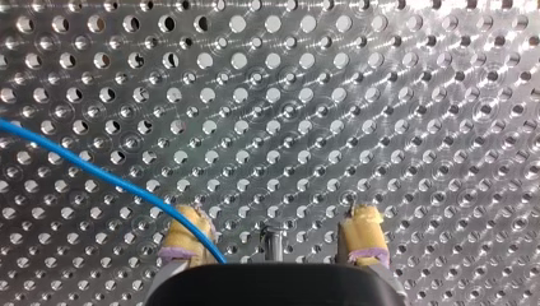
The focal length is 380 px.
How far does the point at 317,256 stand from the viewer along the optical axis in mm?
274

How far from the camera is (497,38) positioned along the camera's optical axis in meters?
0.220

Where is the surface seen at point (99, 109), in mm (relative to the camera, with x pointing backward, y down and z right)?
(-235, -33, -105)

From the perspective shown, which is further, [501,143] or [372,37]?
[501,143]

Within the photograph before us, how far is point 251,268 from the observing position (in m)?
0.087

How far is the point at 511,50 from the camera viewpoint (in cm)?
22.3

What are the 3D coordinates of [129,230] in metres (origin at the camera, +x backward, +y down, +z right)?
(-0.266, 0.046, -0.098)

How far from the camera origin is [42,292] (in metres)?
0.284

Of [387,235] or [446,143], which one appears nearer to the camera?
[446,143]

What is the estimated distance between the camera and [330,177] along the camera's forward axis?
0.252m

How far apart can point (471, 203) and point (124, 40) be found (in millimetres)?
243

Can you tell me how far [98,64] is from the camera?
8.92 inches

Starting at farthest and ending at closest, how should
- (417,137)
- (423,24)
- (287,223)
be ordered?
(287,223), (417,137), (423,24)

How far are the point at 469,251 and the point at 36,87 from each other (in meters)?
0.304

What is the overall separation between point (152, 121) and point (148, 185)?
44 mm

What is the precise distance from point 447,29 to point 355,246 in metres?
0.160

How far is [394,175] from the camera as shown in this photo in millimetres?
251
